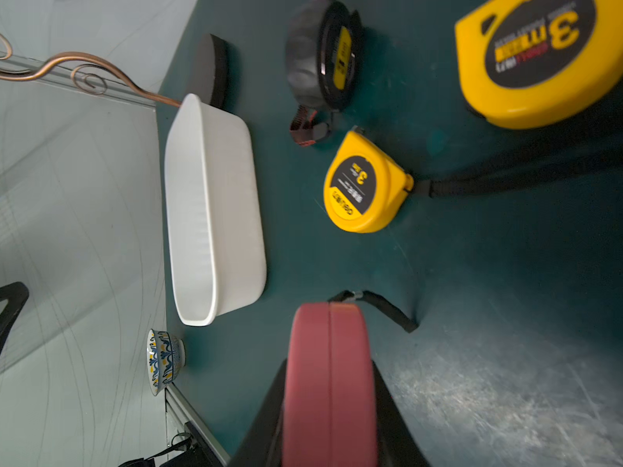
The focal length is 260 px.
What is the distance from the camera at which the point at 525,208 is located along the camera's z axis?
0.408 feet

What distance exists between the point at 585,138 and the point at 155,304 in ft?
2.79

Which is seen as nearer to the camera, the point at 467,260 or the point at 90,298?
the point at 467,260

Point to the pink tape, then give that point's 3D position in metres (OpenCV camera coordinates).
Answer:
[328,343], at (0.005, 0.028, 0.071)

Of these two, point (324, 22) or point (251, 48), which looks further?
point (251, 48)

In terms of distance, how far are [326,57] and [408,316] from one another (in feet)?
0.54

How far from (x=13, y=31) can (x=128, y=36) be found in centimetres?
20.6

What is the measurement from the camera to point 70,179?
0.64 meters

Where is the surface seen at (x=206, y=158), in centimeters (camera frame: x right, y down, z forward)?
(-10.7, -7.2, 27.1)

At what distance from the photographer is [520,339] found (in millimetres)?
126

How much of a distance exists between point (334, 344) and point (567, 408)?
0.406ft

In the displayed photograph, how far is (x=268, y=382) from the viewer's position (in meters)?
0.30

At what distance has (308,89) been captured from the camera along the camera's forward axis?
0.17 m

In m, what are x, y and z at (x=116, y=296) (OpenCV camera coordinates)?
(-0.489, 0.148, 0.677)

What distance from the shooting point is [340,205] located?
0.585 ft

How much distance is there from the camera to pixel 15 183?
58.2 cm

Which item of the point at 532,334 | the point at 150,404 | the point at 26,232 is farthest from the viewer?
the point at 150,404

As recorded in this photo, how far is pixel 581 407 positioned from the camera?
4.33 inches
